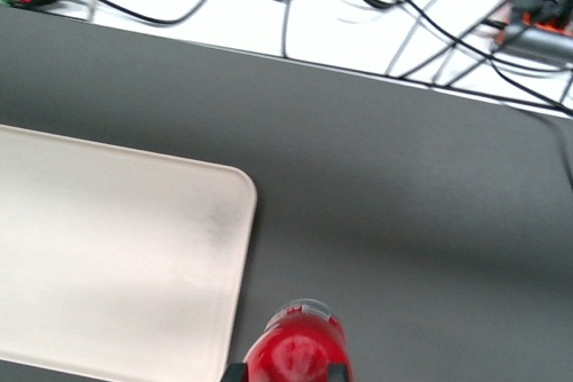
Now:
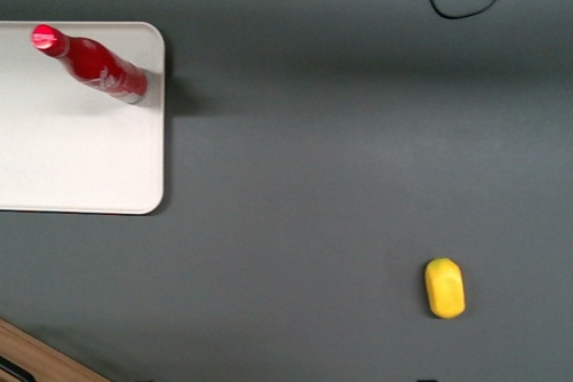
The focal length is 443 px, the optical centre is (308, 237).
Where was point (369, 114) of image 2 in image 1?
[488, 321]
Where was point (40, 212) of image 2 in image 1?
[62, 369]
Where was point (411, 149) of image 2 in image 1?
[530, 369]
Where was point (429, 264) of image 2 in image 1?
out of view
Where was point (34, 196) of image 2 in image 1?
[59, 349]
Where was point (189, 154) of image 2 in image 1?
[263, 332]
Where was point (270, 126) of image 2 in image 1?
[368, 315]
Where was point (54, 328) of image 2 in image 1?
out of view
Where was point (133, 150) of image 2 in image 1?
[194, 315]
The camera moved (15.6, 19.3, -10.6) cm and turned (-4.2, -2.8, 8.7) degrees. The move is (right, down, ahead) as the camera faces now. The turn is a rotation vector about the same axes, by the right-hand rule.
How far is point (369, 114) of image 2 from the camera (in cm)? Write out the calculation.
Same point in image 1: (488, 321)
Lens distortion: small
With the camera's turn undone = (488, 321) rotated by (4.2, 2.8, -8.7) degrees = (520, 259)
Disparity in x = 520 - 369 = 151 px
Pixels from centre = 520 - 308 = 212 px
Depth = (focal length * move right - pixels from centre * move ahead) / disparity = (443 * 15.6 - 212 * (-10.6)) / 151 = (6910.8 - (-2247.2)) / 151 = 9158 / 151 = 60.6 cm
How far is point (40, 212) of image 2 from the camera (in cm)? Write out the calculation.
Same point in image 1: (62, 369)
Lens distortion: small
With the camera's turn undone = (62, 369) rotated by (4.2, 2.8, -8.7) degrees = (113, 364)
Disparity in y = 364 - 212 = 152 px
Pixels from centre = 364 - 237 = 127 px
Depth = (focal length * move down - pixels from centre * move ahead) / disparity = (443 * 19.3 - 127 * (-10.6)) / 152 = (8549.9 - (-1346.2)) / 152 = 9896.1 / 152 = 65.1 cm
